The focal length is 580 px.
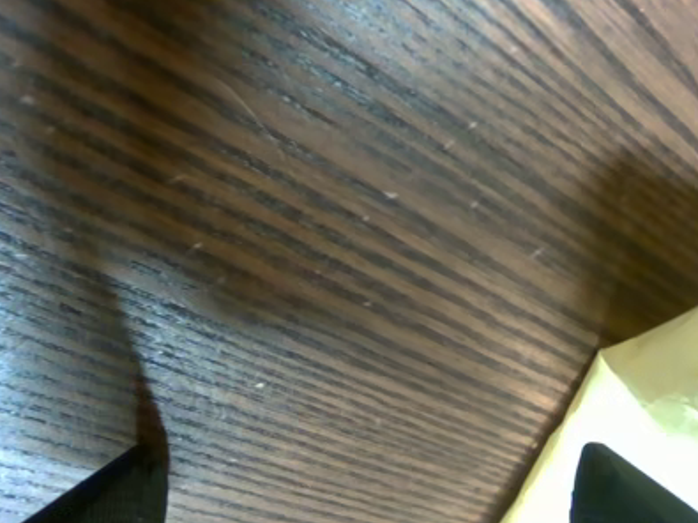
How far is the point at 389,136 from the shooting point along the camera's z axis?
0.080 m

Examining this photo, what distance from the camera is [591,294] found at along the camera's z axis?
0.102m

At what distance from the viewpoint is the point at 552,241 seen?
9.5cm

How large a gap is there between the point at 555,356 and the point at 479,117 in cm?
5.0

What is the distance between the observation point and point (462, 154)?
0.275 feet

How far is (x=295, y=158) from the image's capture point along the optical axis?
0.079 metres

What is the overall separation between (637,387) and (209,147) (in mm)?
89

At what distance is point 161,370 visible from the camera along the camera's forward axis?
0.089m

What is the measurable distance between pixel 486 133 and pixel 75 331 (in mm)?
66

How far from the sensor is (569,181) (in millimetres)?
90

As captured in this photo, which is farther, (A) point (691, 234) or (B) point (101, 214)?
(A) point (691, 234)

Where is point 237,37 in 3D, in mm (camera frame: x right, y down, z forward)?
(-14, -27, 70)

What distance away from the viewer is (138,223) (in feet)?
0.255

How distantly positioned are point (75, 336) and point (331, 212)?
0.041 metres

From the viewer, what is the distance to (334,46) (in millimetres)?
73

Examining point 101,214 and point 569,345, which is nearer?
point 101,214

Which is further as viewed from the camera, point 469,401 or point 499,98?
point 469,401

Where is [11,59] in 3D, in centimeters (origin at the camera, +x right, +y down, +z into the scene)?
(-3.9, -2.3, 6.6)

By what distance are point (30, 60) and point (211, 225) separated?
29 mm

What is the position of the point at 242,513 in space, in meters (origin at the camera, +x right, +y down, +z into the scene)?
(-0.020, 0.047, 0.107)
